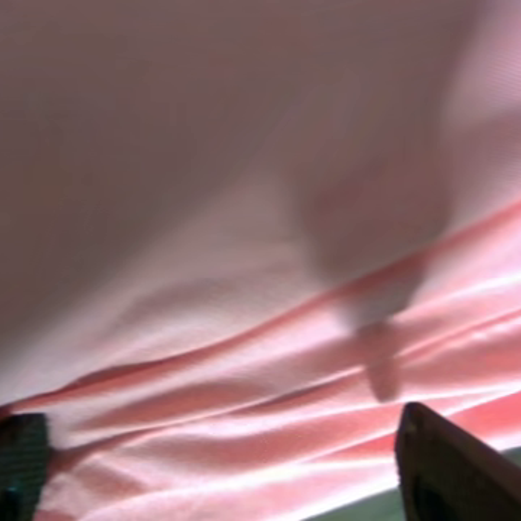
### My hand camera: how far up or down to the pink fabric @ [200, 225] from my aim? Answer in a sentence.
Measured in the wrist cam image, the pink fabric's vertical distance from the end effector's aim line is 4.2 centimeters up.

